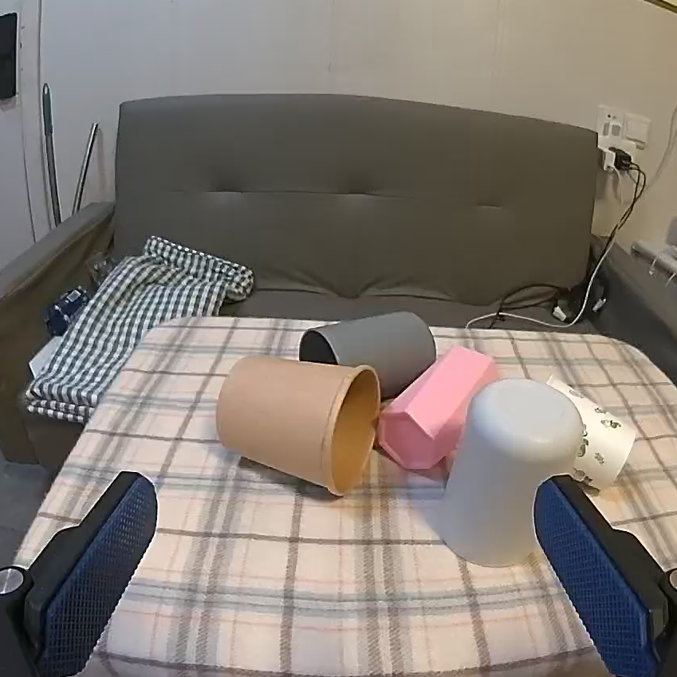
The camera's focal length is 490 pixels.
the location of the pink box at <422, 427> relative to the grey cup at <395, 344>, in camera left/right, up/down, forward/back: 11 mm right, 55 mm down and 72 mm back
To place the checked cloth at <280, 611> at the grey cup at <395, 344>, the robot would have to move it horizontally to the right in the image.
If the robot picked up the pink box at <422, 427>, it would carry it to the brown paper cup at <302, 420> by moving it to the left in the frame.
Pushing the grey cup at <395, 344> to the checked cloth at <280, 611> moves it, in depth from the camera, closer
